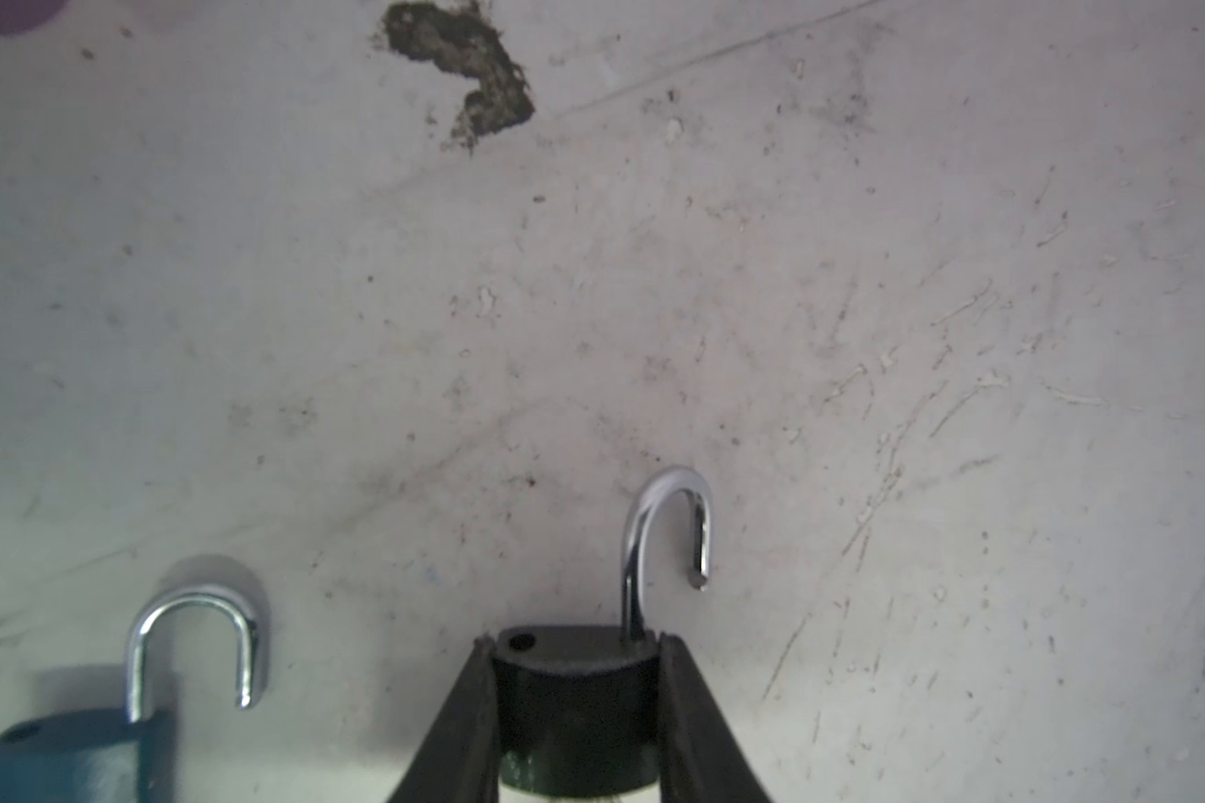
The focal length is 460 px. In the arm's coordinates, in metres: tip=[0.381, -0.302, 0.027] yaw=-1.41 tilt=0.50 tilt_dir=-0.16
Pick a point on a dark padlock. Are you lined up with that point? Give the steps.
Dark padlock: at (83, 765)
Where the gripper would land: (577, 671)
Offset right in the picture ≈ -0.085 m
Offset up in the picture ≈ -0.006 m
Picture right, in the arm's axes = (cos(yaw), sin(yaw)) = (cos(-1.41), sin(-1.41)) = (0.160, -0.987)
Picture up, in the arm's axes = (-sin(yaw), cos(yaw)) = (0.987, 0.160)
Move = offset right * picture right + offset up * picture up = -0.085 * (0.160, -0.987) + (-0.006) * (0.987, 0.160) = (-0.020, 0.083) m
Target = tip + move = (0.381, -0.302) + (-0.020, 0.083) = (0.361, -0.219) m
Distance to move = sqrt((-0.020)^2 + 0.083^2) = 0.085 m
Lined up (within 0.02 m)? 0.085 >= 0.02, so no
